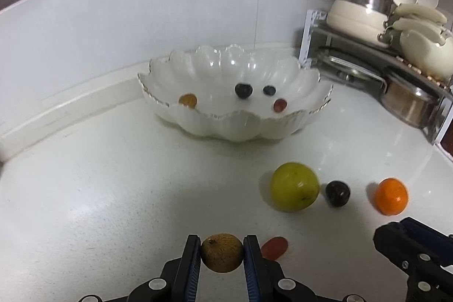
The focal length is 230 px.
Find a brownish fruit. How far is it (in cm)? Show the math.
Location: (223, 252)
Opposite edges: (222, 233), (222, 272)
Apparent size = 272 - 233 = 39 px
True size ≈ 2.0 cm
Distance = focal length * true size / apparent size = 230 * 2.0 / 39 = 11.8 cm
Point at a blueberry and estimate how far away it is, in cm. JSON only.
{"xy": [338, 191], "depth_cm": 21.6}
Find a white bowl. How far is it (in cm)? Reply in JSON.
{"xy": [208, 73], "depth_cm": 39.4}
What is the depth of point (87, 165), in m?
0.262
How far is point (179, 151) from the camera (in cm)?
28.1
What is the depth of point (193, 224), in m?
0.211
